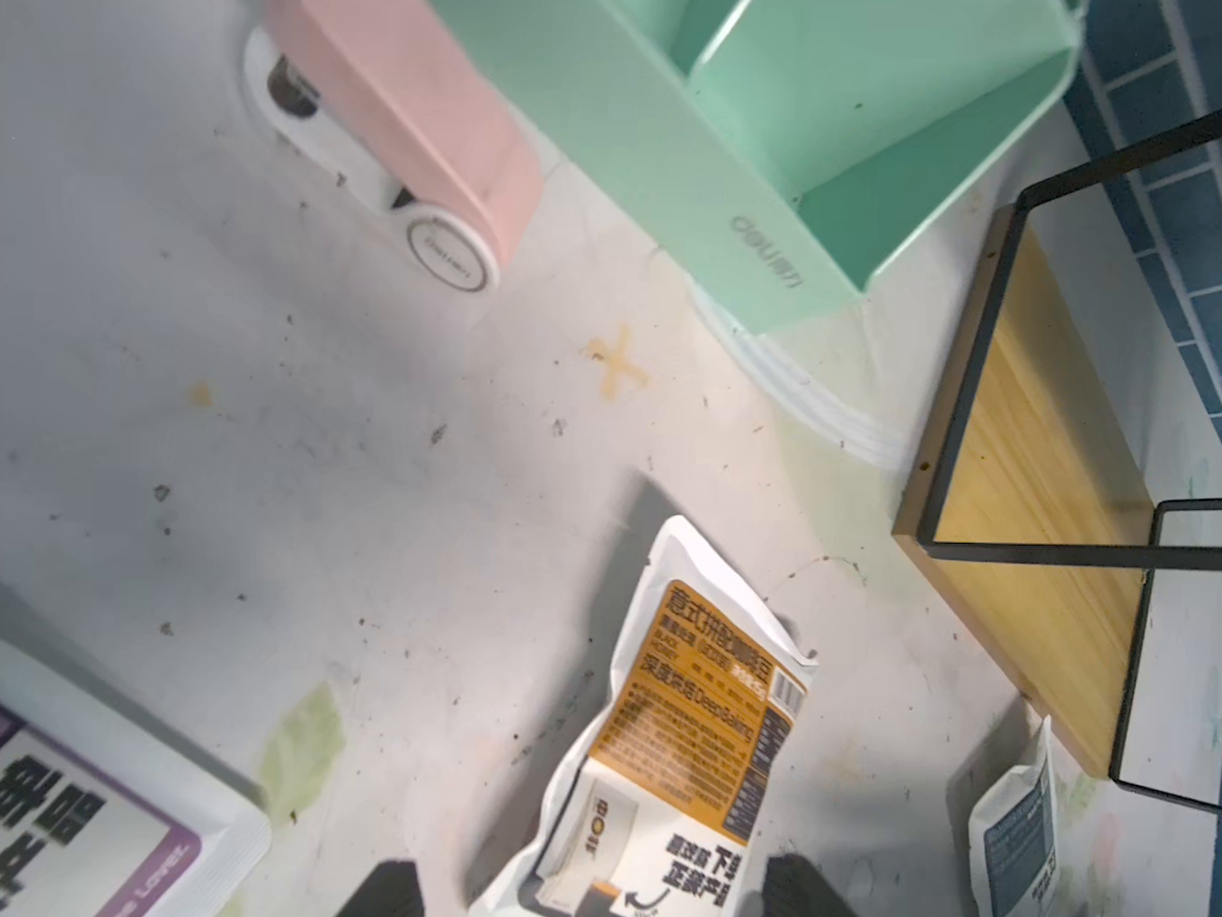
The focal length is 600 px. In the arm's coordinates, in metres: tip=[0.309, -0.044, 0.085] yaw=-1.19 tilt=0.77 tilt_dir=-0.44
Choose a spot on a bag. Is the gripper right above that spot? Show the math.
Bag: pixel (624, 884)
Where the gripper would land: (427, 741)
Gap right in the picture: about 0.054 m
Gap up in the picture: about -0.045 m
Picture right, in the arm's axes = (cos(yaw), sin(yaw)) = (cos(-1.19), sin(-1.19)) = (0.372, -0.928)
Picture up, in the arm's axes = (-sin(yaw), cos(yaw)) = (0.928, 0.372)
Move = gap right * picture right + gap up * picture up = 0.054 * (0.372, -0.928) + (-0.045) * (0.928, 0.372) = (-0.022, -0.067) m
Target = tip + move = (0.309, -0.044) + (-0.022, -0.067) = (0.287, -0.111) m
Distance to move = sqrt((-0.022)^2 + (-0.067)^2) = 0.071 m
Lined up (within 0.02 m)? 0.071 >= 0.02, so no
